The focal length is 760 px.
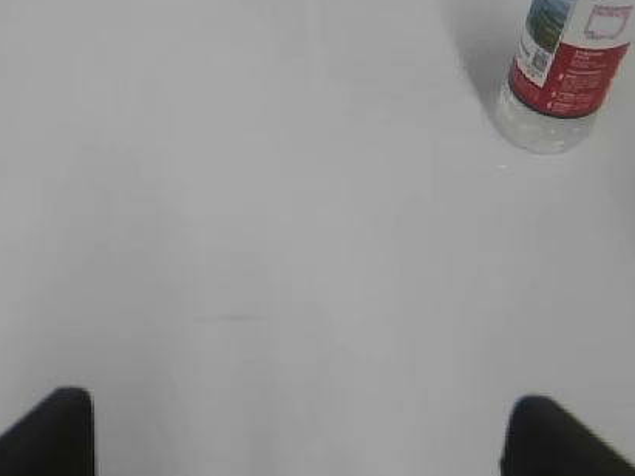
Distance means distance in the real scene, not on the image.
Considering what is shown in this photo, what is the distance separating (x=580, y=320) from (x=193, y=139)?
0.824 ft

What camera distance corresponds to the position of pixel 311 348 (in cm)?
38.8

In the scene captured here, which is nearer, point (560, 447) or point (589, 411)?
point (560, 447)

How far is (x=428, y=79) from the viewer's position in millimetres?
533

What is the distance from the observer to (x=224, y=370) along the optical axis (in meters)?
0.38

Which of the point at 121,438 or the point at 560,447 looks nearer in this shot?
the point at 560,447

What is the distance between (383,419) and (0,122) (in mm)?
303

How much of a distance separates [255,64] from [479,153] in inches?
6.61

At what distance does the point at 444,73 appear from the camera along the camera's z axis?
1.763 feet

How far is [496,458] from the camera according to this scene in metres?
0.36

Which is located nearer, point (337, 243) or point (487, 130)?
point (337, 243)

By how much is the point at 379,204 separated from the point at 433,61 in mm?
148

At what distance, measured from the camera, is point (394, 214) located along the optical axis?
17.71 inches

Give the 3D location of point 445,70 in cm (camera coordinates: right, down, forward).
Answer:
(9.1, -11.9, 54.0)

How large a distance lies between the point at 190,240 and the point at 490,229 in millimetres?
174

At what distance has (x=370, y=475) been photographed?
1.143 feet

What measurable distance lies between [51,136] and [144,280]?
0.13 meters

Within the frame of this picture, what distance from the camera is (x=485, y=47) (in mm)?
560

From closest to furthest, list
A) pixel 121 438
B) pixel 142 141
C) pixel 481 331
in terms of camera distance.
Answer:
pixel 121 438 → pixel 481 331 → pixel 142 141

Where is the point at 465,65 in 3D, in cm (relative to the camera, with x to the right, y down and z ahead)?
(10.6, -12.3, 54.5)

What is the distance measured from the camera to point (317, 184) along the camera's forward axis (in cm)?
46.1

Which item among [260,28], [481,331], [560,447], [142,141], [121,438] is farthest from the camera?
[260,28]

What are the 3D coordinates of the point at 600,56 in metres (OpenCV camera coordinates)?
(0.156, -0.100, 0.426)
